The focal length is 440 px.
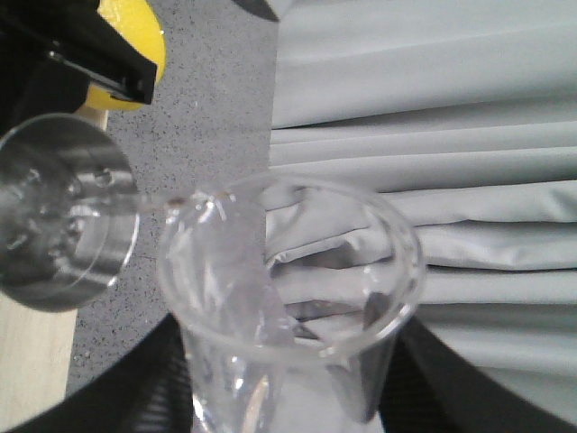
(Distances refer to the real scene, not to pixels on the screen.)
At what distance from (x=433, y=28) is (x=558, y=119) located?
0.625 ft

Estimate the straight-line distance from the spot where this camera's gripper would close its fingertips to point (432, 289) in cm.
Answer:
40.8

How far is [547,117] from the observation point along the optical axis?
530 mm

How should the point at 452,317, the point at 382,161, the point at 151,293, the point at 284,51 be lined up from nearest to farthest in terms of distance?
1. the point at 151,293
2. the point at 452,317
3. the point at 382,161
4. the point at 284,51

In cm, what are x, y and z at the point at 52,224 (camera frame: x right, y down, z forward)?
(-6.3, 0.5, 11.8)

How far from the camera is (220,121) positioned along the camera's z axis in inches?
18.66

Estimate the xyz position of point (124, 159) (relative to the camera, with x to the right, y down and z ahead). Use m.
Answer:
(-0.045, -0.013, 0.120)

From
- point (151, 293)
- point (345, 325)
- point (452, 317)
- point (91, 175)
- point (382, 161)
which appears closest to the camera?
point (345, 325)

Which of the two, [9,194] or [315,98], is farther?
[315,98]

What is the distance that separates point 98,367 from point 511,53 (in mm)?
540

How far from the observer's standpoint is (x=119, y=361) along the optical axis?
8.4 cm

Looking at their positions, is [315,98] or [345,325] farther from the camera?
[315,98]

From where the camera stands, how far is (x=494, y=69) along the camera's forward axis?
1.754 ft

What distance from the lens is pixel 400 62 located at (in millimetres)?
576

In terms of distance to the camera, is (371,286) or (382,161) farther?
(382,161)

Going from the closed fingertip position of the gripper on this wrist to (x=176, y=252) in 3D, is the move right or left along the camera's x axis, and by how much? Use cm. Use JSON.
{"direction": "left", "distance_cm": 2.4}

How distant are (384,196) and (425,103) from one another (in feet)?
0.429

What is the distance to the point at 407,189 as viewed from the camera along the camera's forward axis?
550 mm

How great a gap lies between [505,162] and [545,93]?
10.8cm

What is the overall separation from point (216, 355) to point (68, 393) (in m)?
0.255

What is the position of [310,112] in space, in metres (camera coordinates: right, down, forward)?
(0.026, -0.130, 0.607)

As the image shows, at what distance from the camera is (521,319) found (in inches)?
18.99

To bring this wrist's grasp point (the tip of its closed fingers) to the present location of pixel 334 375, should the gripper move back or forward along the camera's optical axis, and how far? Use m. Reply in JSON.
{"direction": "back", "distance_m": 0.035}

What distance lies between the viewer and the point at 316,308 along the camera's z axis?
4.12 inches

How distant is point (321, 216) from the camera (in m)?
0.128

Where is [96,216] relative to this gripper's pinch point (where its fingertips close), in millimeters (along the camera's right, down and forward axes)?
(-55, -29, 6)
